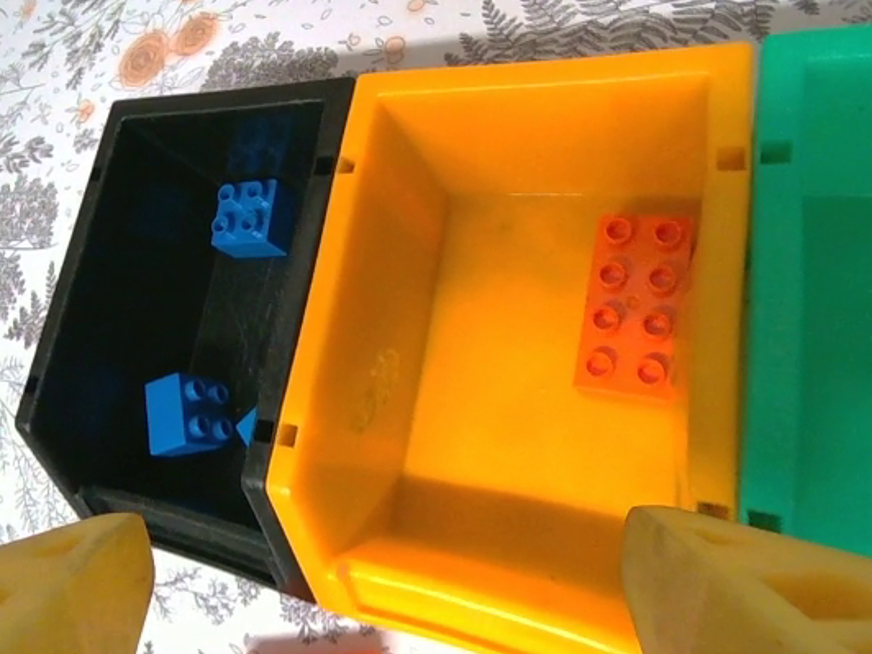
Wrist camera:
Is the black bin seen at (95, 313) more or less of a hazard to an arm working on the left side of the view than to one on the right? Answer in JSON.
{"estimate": "more"}

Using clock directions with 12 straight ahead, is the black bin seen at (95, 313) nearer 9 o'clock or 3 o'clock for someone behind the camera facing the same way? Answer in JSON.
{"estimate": "9 o'clock"}

